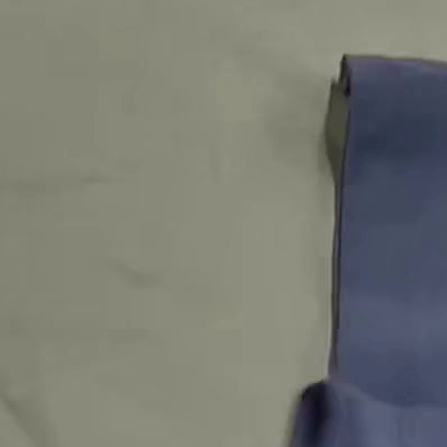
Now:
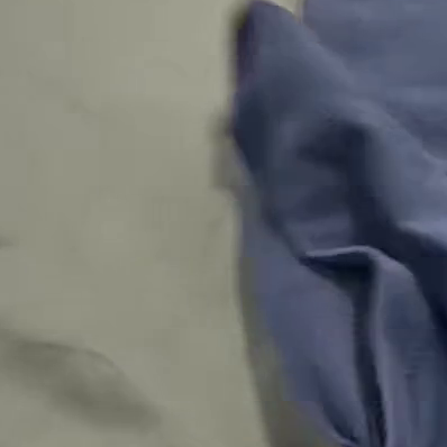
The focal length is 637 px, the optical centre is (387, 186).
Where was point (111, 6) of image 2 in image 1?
[81, 277]
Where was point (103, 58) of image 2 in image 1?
[73, 375]
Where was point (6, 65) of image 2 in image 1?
out of view
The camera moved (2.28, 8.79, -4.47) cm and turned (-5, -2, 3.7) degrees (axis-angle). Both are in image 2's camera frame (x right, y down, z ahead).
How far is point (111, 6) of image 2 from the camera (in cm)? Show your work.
Same point in image 1: (81, 277)
Lens distortion: too large to triangulate
Depth by eye ≈ 22.8 cm
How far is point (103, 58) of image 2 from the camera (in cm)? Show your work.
Same point in image 1: (73, 375)
Lens distortion: too large to triangulate
Depth by eye ≈ 20.7 cm
